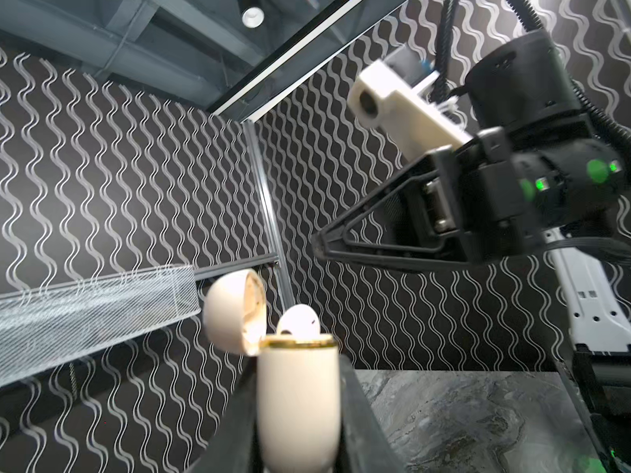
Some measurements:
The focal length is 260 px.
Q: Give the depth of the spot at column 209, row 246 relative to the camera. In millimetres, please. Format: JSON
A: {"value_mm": 835}
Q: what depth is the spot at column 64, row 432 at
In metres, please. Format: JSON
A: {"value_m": 0.481}
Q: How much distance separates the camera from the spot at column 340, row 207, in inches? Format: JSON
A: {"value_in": 35.6}
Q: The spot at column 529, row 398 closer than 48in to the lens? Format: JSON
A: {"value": true}
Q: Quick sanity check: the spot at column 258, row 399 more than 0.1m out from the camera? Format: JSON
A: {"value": false}
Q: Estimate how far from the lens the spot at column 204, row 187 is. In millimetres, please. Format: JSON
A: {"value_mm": 866}
